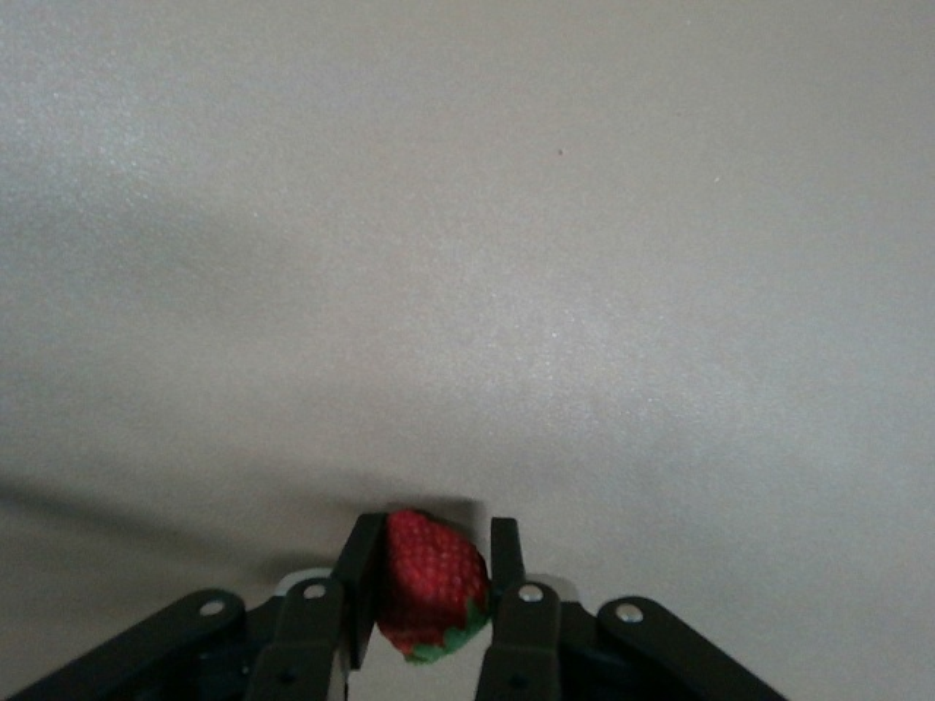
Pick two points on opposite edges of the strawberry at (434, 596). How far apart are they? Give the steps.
Actual size ≈ 3.4 cm
Opposite edges: (430, 661), (440, 520)
Apparent size = √((440 - 430)² + (661 - 520)²) = 141 px
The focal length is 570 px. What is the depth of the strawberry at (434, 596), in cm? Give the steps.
Distance from the camera = focal length × actual size / apparent size = 570 × 3.4 / 141 = 13.7 cm
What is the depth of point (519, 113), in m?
0.154
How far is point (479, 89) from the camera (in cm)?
15.1
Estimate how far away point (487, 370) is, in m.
0.158
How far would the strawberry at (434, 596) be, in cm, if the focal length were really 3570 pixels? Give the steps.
Distance from the camera = focal length × actual size / apparent size = 3570 × 3.4 / 141 = 86.1 cm
